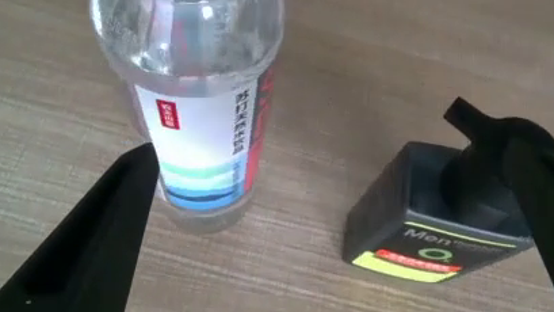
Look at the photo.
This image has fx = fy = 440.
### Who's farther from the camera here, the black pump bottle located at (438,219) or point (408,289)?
Point (408,289)

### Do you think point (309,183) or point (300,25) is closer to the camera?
Point (309,183)

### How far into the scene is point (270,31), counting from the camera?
Approx. 13.1 centimeters

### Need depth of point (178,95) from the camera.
Approx. 12.7 centimeters

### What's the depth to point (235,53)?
Approx. 12.3 centimeters

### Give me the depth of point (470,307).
Approx. 26.4 centimeters

